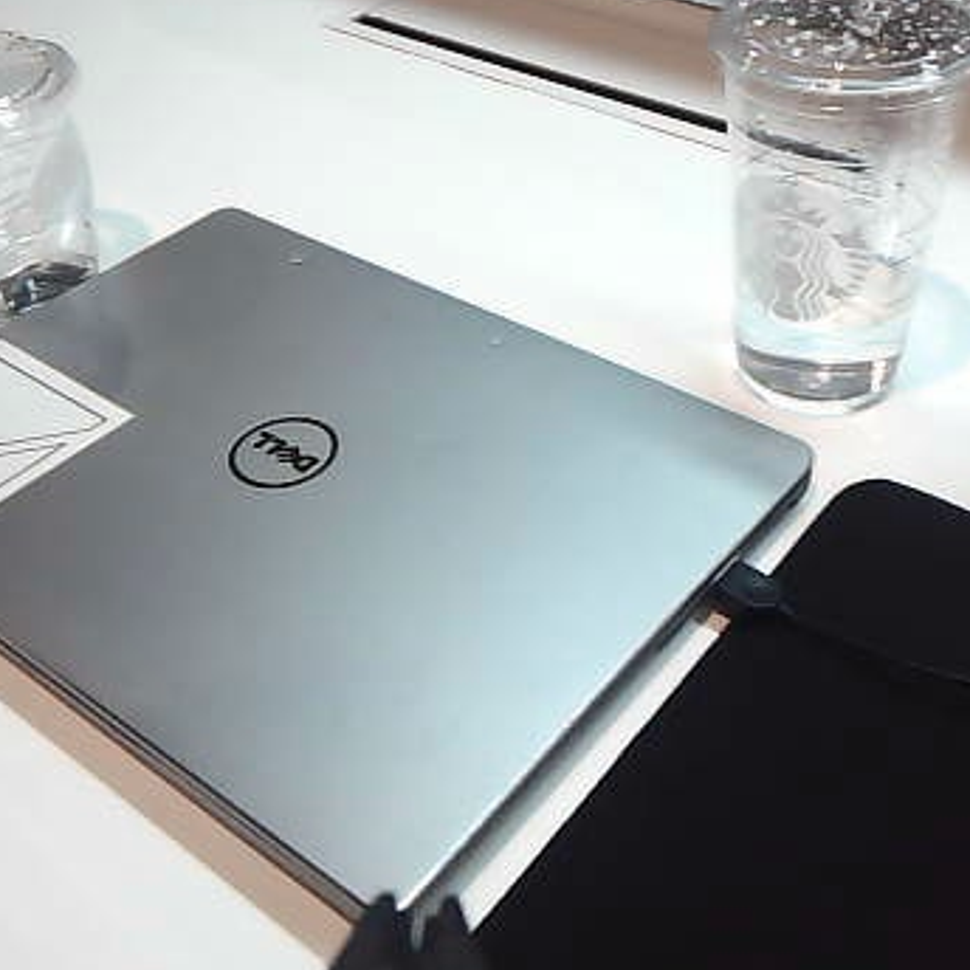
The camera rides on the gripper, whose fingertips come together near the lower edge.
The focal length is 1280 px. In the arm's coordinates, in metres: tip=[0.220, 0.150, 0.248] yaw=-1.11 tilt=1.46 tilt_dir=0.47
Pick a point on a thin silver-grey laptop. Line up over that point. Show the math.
Thin silver-grey laptop: pixel (331, 528)
Spot straight below the gripper: below the picture
Gap right in the picture ≈ -0.076 m
Gap up in the picture ≈ 0.278 m
Picture right, in the arm's axes = (cos(yaw), sin(yaw)) = (cos(-1.11), sin(-1.11)) = (0.445, -0.896)
Picture up, in the arm's axes = (-sin(yaw), cos(yaw)) = (0.896, 0.445)
Move = gap right × picture right + gap up × picture up = -0.076 × (0.445, -0.896) + 0.278 × (0.896, 0.445) = (0.215, 0.192) m
New position = tip + move = (0.220, 0.150) + (0.215, 0.192) = (0.435, 0.342) m
Distance to move = √(0.215² + 0.192²) = 0.288 m
Already lined up (within 0.02 m)? 0.288 ≥ 0.02, so no
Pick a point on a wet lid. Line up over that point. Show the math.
Wet lid: pixel (855, 26)
Spot straight below the gripper: below the picture
Gap right in the picture ≈ 0.103 m
Gap up in the picture ≈ 0.382 m
Picture right, in the arm's axes = (cos(yaw), sin(yaw)) = (cos(-1.11), sin(-1.11)) = (0.445, -0.896)
Picture up, in the arm's axes = (-sin(yaw), cos(yaw)) = (0.896, 0.445)
Move = gap right × picture right + gap up × picture up = 0.103 × (0.445, -0.896) + 0.382 × (0.896, 0.445) = (0.388, 0.078) m
New position = tip + move = (0.220, 0.150) + (0.388, 0.078) = (0.608, 0.228) m
Distance to move = √(0.388² + 0.078²) = 0.396 m
Already lined up (within 0.02 m)? 0.396 ≥ 0.02, so no
